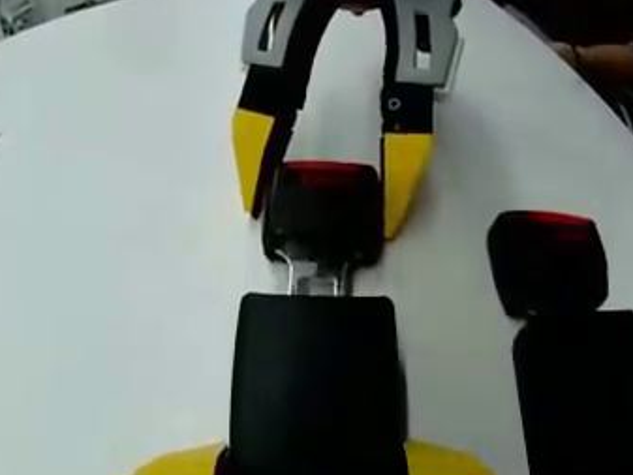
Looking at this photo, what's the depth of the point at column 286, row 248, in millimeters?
161 mm
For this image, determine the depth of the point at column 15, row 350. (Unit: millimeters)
140 mm
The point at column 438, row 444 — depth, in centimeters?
12 cm
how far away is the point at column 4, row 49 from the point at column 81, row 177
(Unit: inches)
22 in
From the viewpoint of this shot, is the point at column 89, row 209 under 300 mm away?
yes
